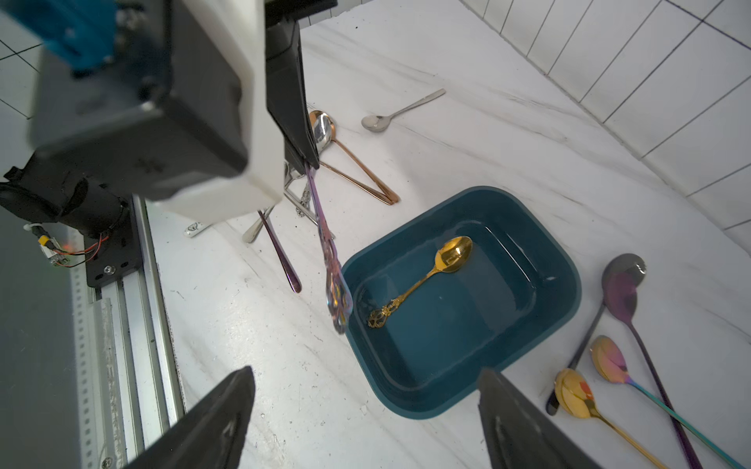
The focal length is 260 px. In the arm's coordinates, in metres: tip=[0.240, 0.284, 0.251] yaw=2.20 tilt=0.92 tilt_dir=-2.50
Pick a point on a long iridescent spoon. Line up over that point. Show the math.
Long iridescent spoon: at (608, 360)
Going straight down, the gripper lands at: (369, 376)
Gap right in the picture ≈ 0.259 m
Gap up in the picture ≈ 0.014 m
Picture right, in the arm's axes = (cos(yaw), sin(yaw)) = (cos(2.20), sin(2.20)) = (-0.589, 0.808)
Picture up, in the arm's axes = (-sin(yaw), cos(yaw)) = (-0.808, -0.589)
Move = gap right · picture right + gap up · picture up = 0.259 · (-0.589, 0.808) + 0.014 · (-0.808, -0.589) = (-0.164, 0.201) m
New position = tip + move = (0.240, 0.284) + (-0.164, 0.201) = (0.076, 0.485) m
Length of the move = √((-0.164)² + 0.201²) = 0.259 m
Already lined up (within 0.02 m)? 0.259 ≥ 0.02, so no
